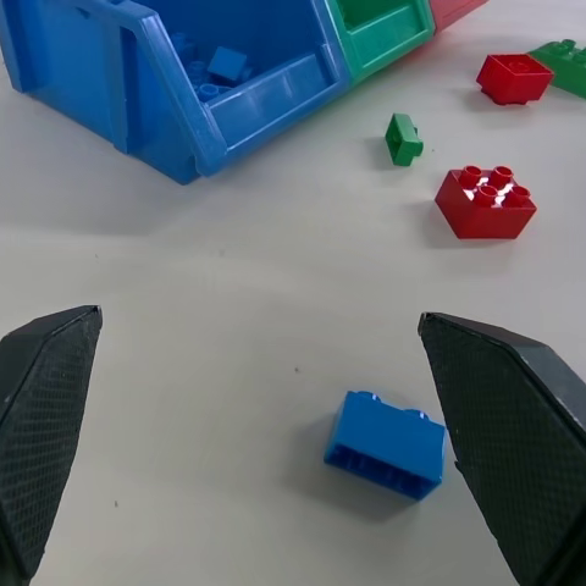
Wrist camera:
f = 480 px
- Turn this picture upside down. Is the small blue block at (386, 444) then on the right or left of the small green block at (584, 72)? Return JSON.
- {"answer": "right"}
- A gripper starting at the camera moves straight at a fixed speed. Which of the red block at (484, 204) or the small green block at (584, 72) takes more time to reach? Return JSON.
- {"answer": "the small green block"}
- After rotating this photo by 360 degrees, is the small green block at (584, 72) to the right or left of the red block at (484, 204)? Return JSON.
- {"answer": "right"}
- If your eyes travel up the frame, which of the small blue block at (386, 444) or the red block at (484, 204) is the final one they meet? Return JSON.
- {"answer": "the red block"}
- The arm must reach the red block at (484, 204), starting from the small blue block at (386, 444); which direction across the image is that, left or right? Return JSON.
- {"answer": "right"}
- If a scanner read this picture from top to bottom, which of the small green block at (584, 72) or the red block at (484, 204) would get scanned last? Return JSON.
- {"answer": "the red block"}
